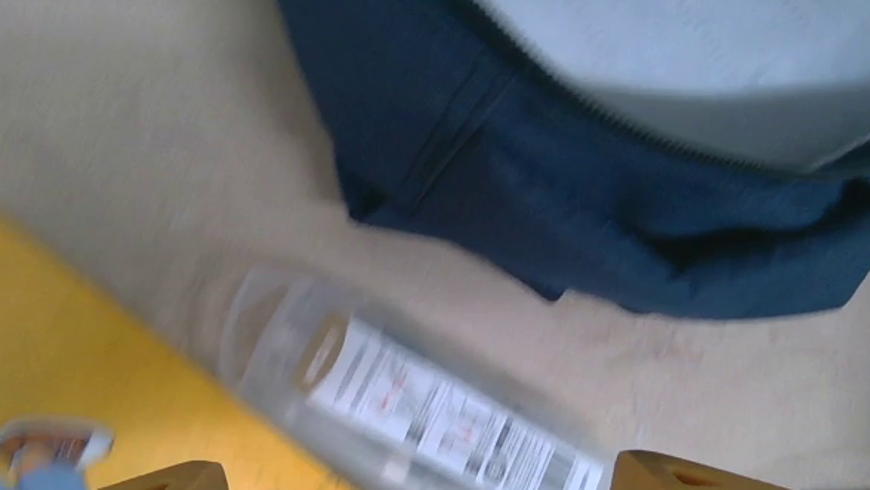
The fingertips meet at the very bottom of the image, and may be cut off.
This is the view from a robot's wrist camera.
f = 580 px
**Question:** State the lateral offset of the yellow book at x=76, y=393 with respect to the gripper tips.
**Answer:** left by 79 mm

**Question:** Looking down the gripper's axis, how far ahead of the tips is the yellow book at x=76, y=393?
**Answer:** 37 mm

